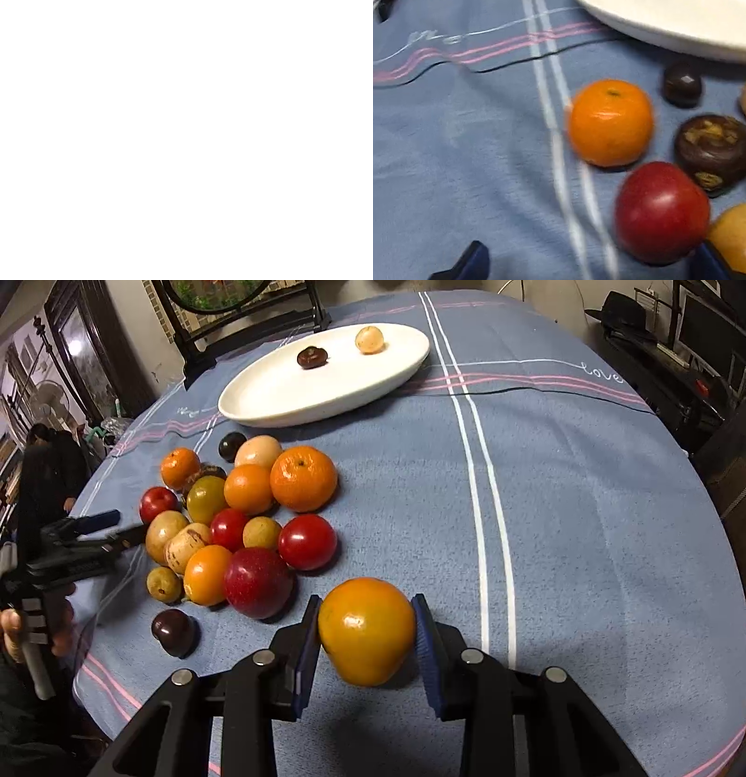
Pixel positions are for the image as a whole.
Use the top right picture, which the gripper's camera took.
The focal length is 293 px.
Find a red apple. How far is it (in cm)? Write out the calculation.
Position in the image: (662, 212)
Edges: (624, 250), (692, 181)
Size in the image = sqrt((692 - 624)^2 + (250 - 181)^2) = 97 px
Real size: about 3.8 cm
Distance from the camera = focal length * real size / size in the image = 293 * 3.8 / 97 = 11.5 cm
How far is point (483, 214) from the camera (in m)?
0.144
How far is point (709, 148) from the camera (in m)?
0.135
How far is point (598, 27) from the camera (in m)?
0.233
